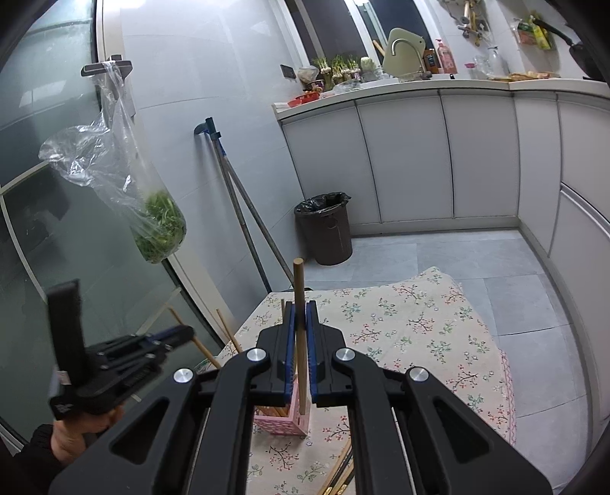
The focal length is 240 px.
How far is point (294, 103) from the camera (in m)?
1.07
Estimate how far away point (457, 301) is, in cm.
41.6
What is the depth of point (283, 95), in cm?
113.6
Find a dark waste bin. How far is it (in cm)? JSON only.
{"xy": [320, 215], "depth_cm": 102.1}
